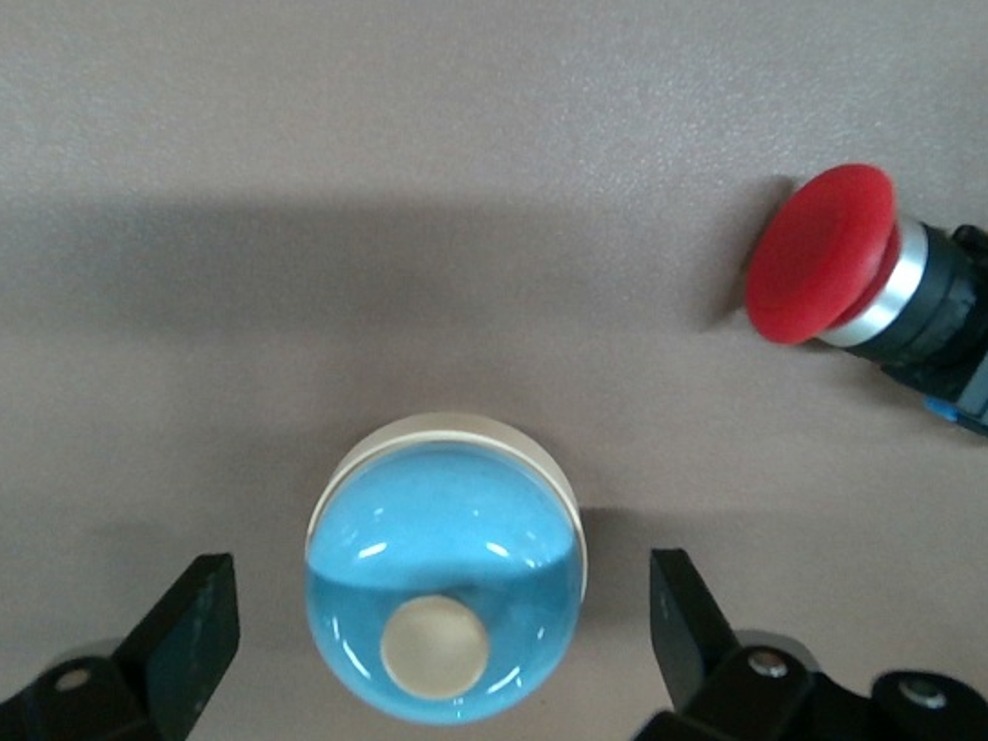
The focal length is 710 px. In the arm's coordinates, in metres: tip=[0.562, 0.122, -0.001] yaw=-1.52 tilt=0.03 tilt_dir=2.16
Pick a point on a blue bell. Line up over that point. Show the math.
Blue bell: pixel (444, 594)
Going straight down, the gripper lands at: (442, 563)
Gap right in the picture ≈ 0.004 m
Gap up in the picture ≈ 0.011 m (as if seen from straight overhead; perspective puts the point's pixel below the landing spot)
Picture right, in the arm's axes = (cos(yaw), sin(yaw)) = (cos(-1.52), sin(-1.52)) = (0.051, -0.999)
Picture up, in the arm's axes = (-sin(yaw), cos(yaw)) = (0.999, 0.051)
Move = gap right × picture right + gap up × picture up = 0.004 × (0.051, -0.999) + 0.011 × (0.999, 0.051) = (0.011, -0.003) m
New position = tip + move = (0.562, 0.122) + (0.011, -0.003) = (0.573, 0.119) m
Distance to move = √(0.011² + (-0.003)²) = 0.011 m
Lined up before moving (within 0.02 m)? 0.011 < 0.02, so yes
